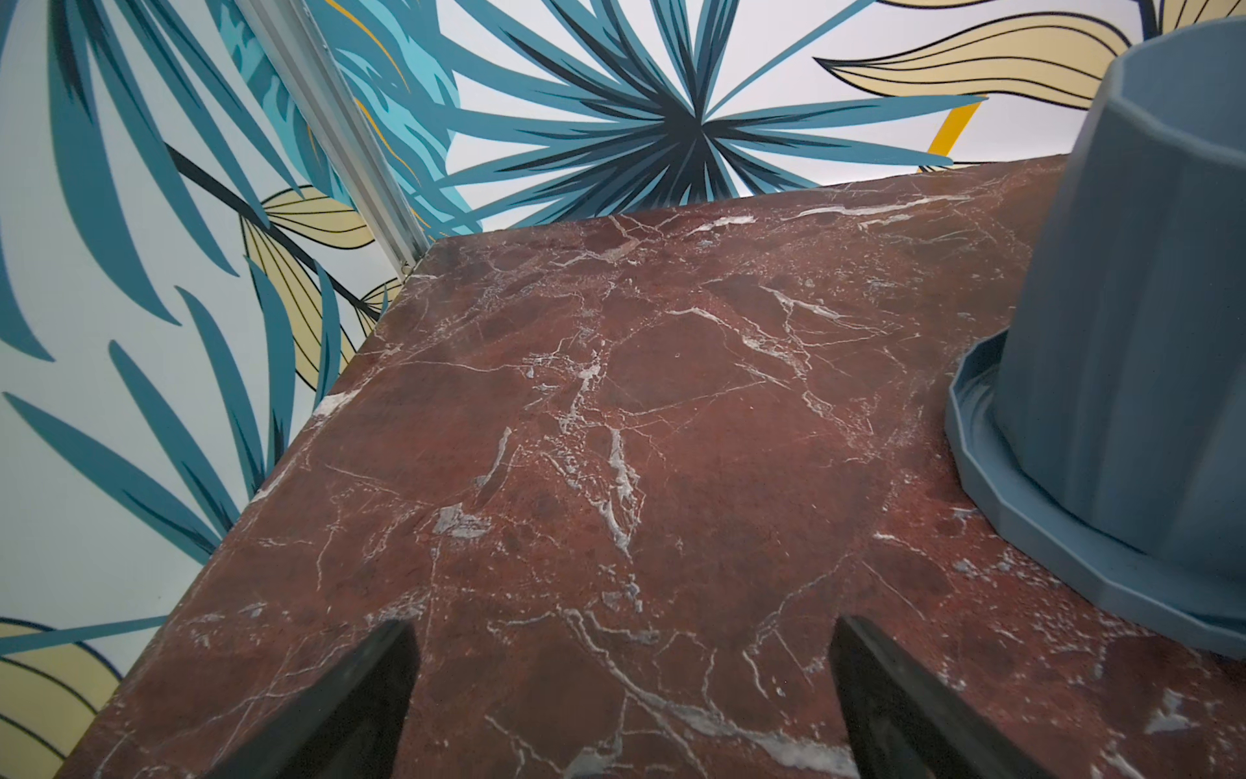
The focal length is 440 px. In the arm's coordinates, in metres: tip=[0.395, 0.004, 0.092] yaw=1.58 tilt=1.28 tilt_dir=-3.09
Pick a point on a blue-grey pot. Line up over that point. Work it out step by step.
Blue-grey pot: at (1139, 270)
Going straight down, the gripper lands at: (656, 722)
Gap right in the picture ≈ 0.136 m
Gap up in the picture ≈ 0.064 m
Picture right, in the arm's axes = (cos(yaw), sin(yaw)) = (cos(1.58), sin(1.58)) = (-0.009, 1.000)
Picture up, in the arm's axes = (-sin(yaw), cos(yaw)) = (-1.000, -0.009)
Move = gap right × picture right + gap up × picture up = 0.136 × (-0.009, 1.000) + 0.064 × (-1.000, -0.009) = (-0.065, 0.135) m
New position = tip + move = (0.395, 0.004) + (-0.065, 0.135) = (0.330, 0.139) m
Distance to move = √((-0.065)² + 0.135²) = 0.150 m
Lined up before the move (within 0.02 m)? 0.150 ≥ 0.02, so no
